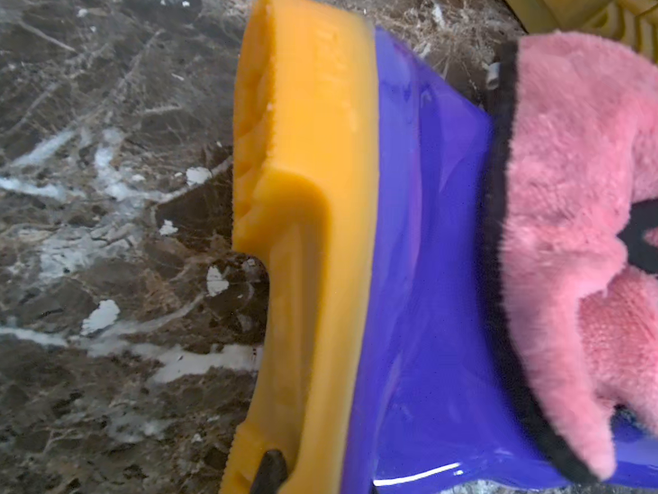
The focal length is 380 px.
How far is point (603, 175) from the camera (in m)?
0.14
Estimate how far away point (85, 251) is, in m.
0.13
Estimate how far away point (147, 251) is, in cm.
13.4
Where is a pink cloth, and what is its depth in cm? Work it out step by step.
Pixel: (615, 142)
Edges: (597, 477), (630, 49)
Apparent span = √((630 - 597)² + (477 - 49)²) = 429 px
Real span ≈ 15.2 cm
Depth = focal length · real span / apparent span = 380 · 15.2 / 429 = 13.5 cm
